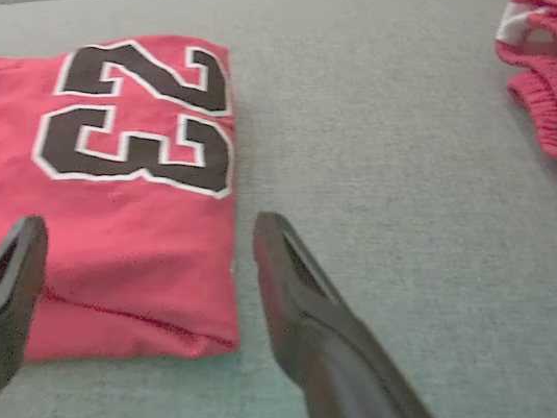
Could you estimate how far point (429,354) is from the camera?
0.184 m
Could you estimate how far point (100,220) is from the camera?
0.171 m
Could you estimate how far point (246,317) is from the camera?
0.185 m
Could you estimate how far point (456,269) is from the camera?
0.207 m
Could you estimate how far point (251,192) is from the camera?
0.224 m
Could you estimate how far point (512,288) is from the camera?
0.203 m
